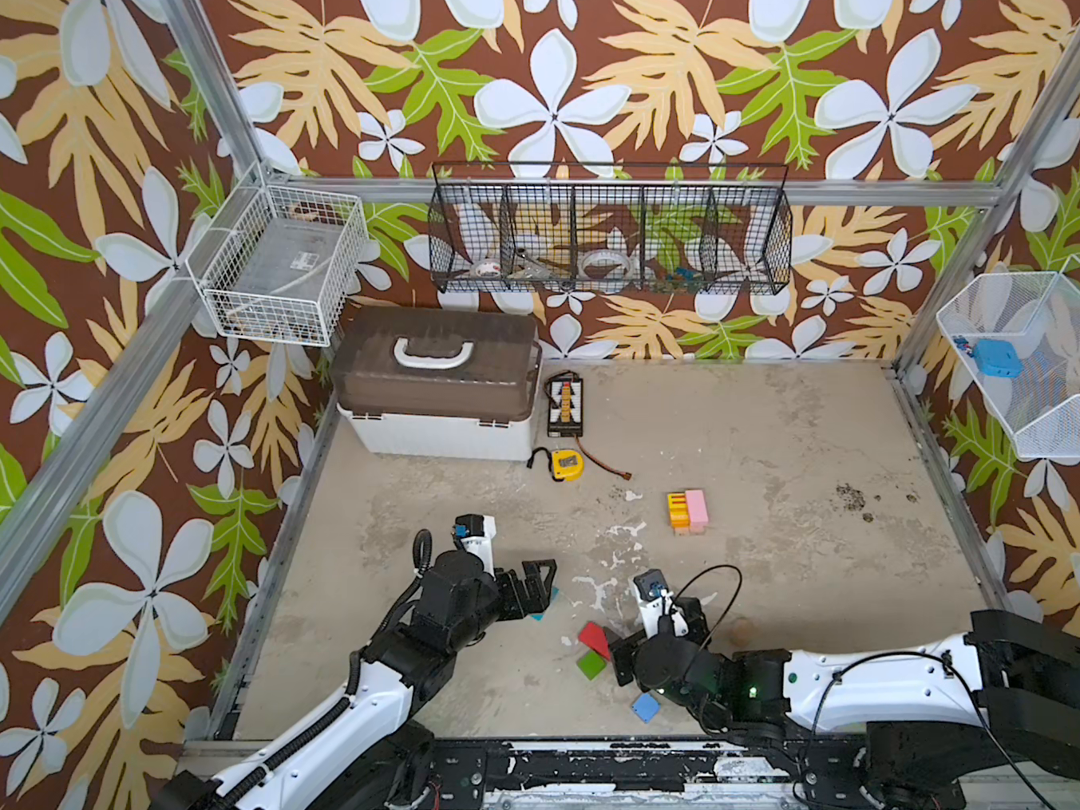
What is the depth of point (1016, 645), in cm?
45.3
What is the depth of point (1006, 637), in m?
0.456
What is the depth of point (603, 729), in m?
0.797
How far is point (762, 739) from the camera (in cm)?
57.6
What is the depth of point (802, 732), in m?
0.575
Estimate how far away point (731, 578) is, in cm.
93.5
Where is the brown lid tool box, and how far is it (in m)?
(438, 403), 0.973 m
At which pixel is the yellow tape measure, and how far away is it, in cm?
(568, 465), 104.4 cm
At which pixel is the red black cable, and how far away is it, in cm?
(624, 474), 105.1 cm
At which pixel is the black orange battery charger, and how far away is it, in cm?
(564, 402), 114.2 cm
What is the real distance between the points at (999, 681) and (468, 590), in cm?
50.6
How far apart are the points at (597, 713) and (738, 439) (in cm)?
54.7
